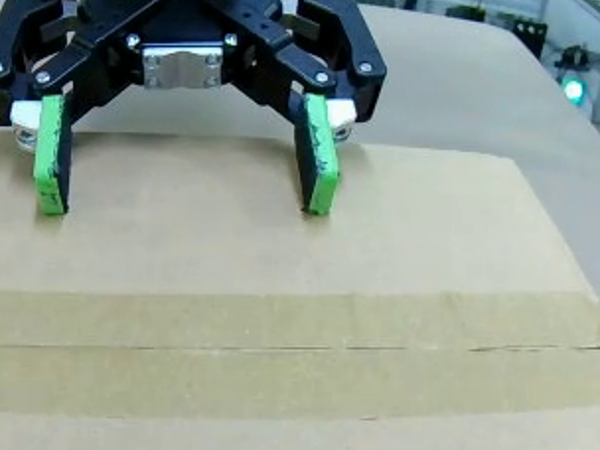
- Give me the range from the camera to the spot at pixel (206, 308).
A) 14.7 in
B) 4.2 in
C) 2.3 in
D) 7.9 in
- D
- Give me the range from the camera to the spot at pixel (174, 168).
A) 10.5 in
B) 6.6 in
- A
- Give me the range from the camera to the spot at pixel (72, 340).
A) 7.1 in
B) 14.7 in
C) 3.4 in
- A
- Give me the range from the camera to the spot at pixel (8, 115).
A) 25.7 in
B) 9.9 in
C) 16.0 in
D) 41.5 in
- B
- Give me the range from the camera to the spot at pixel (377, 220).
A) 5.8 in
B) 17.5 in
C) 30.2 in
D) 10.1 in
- D
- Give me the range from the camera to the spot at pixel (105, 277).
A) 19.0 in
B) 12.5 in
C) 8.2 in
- C
